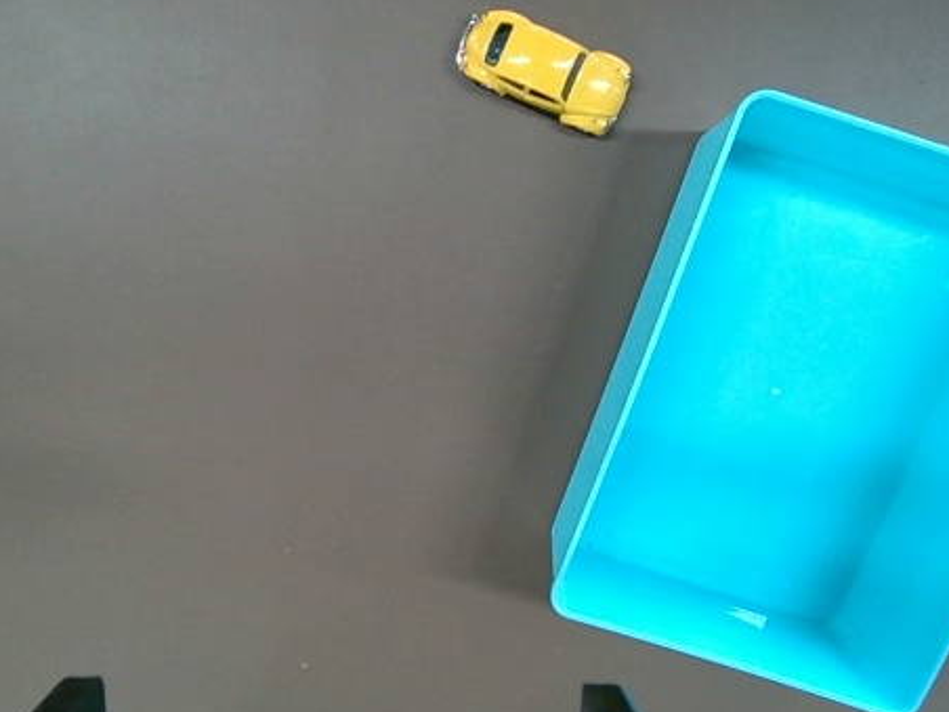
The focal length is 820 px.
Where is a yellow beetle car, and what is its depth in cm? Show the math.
Location: (542, 72)
Edge pixels: (465, 36), (623, 104)
Size in the image = √((623 − 465)² + (104 − 36)²) = 172 px
Real size ≈ 10.9 cm
Depth = focal length × real size / size in the image = 820 × 10.9 / 172 = 52.0 cm
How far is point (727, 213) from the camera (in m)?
0.538
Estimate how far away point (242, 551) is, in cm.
61.7
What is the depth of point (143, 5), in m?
0.532
